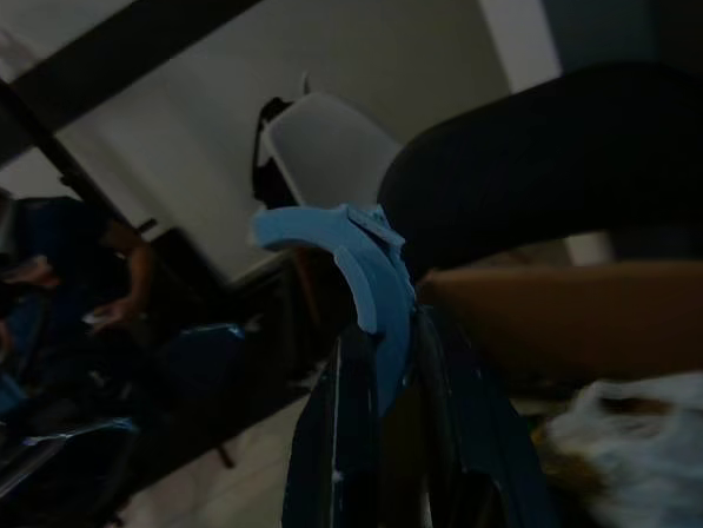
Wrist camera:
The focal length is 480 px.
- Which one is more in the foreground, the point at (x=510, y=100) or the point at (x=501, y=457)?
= point at (x=501, y=457)
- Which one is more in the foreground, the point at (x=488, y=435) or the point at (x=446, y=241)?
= point at (x=488, y=435)
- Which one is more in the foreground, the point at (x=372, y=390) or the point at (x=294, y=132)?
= point at (x=372, y=390)
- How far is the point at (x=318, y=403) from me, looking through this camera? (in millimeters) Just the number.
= 81
